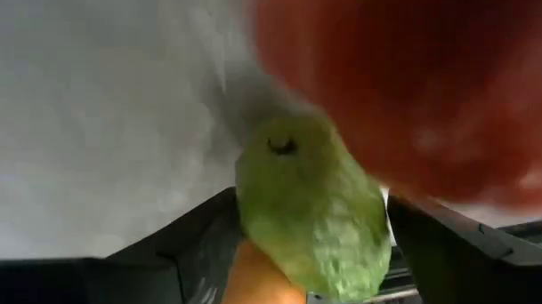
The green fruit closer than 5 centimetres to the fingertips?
yes
